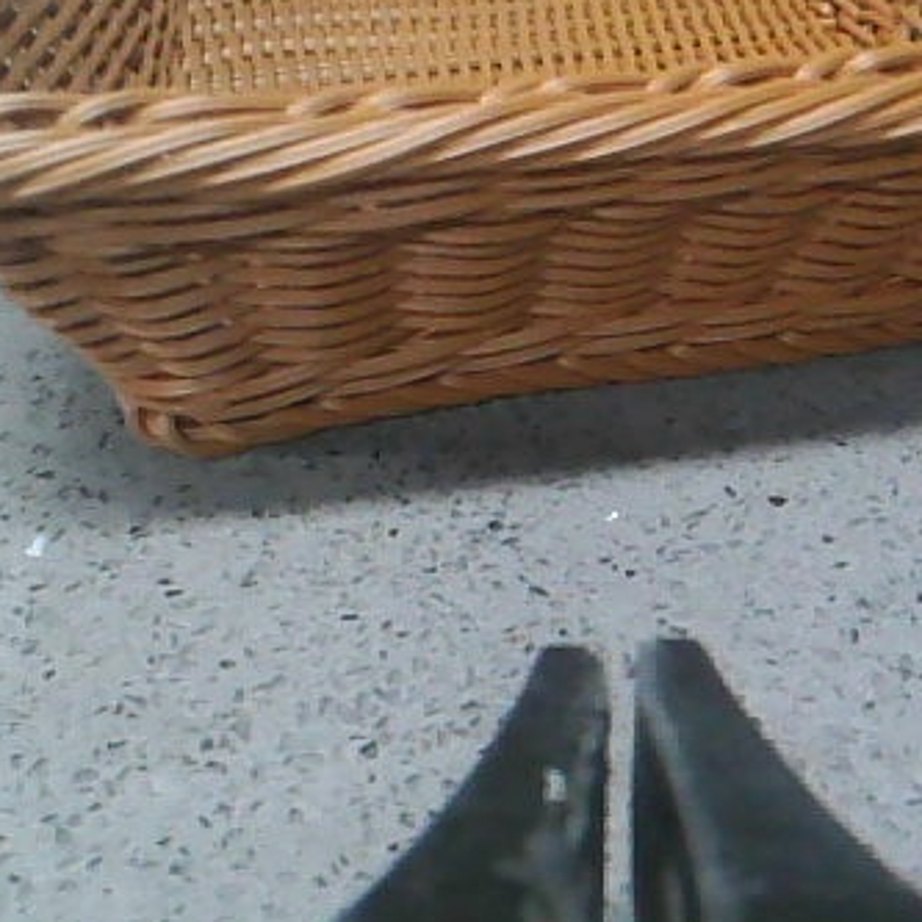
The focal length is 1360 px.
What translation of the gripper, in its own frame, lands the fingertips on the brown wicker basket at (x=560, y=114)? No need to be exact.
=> 1 centimetre left, 5 centimetres up, 8 centimetres forward
